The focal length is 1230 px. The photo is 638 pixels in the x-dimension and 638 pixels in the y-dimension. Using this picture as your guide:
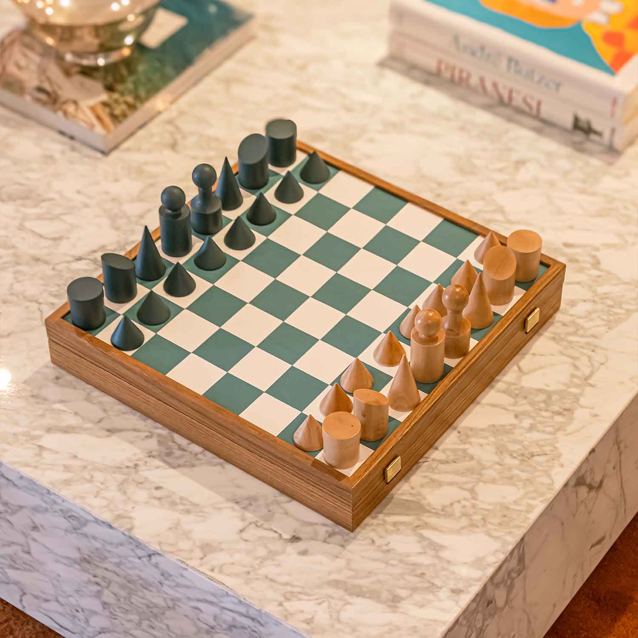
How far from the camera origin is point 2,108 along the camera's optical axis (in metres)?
2.00

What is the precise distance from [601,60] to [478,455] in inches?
28.4

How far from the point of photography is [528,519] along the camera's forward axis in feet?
4.68

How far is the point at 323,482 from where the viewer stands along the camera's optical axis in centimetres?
136

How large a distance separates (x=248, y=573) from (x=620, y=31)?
1072mm

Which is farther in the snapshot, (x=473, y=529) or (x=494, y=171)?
(x=494, y=171)

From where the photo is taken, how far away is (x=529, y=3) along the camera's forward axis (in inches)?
77.4

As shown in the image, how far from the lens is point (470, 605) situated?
4.45 feet

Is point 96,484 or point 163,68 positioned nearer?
point 96,484

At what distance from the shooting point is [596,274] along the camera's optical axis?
68.0 inches

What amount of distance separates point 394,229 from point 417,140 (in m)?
0.35

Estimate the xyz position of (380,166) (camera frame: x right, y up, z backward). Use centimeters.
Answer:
(9, 23, -190)

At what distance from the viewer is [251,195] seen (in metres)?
1.69

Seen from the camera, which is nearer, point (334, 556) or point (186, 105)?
point (334, 556)

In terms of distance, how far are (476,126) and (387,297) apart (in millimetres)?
521

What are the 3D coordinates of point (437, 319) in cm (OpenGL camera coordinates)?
(13, 0, -139)

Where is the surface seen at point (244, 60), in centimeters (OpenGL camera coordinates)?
(-13, 44, -210)

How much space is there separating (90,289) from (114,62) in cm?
67

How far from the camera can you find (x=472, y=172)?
6.18 feet

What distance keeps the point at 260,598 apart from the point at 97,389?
372 mm

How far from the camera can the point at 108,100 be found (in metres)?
1.95
